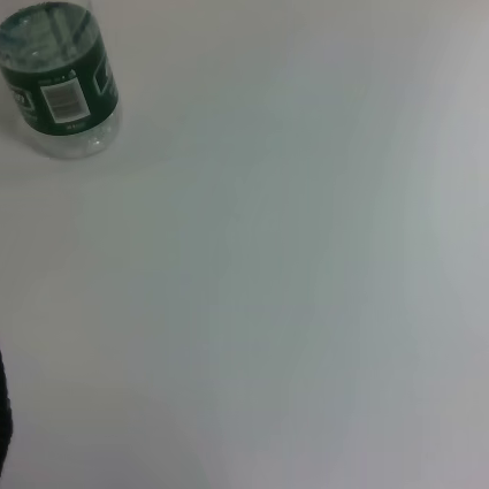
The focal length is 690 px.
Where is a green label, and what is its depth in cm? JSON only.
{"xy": [48, 51], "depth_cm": 36.9}
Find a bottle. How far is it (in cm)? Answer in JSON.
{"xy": [31, 2], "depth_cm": 35.4}
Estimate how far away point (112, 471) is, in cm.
32.6
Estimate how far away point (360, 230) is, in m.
0.404
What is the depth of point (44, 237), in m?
0.405
